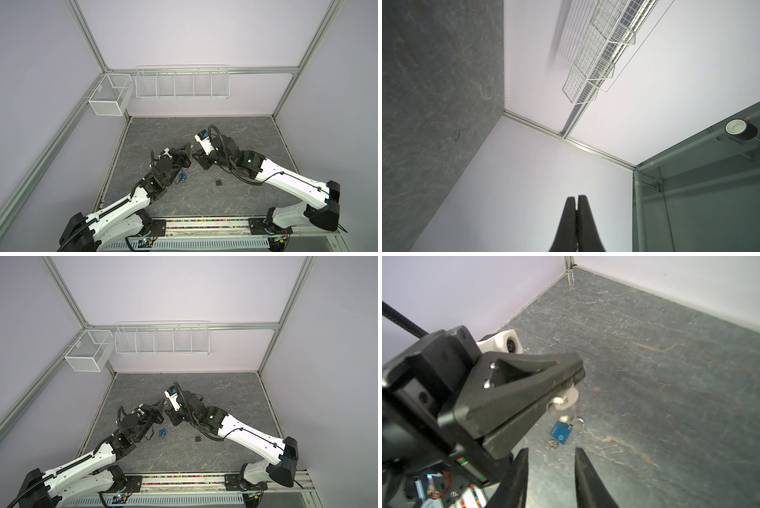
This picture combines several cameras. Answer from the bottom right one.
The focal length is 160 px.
Which side of the fingers is the key at <563, 400> on, and how far over?
=> 10 millimeters right
Would the gripper still be short of the key at <563, 400> after advancing 38 millimeters in the direction it points? True or false?
=> False
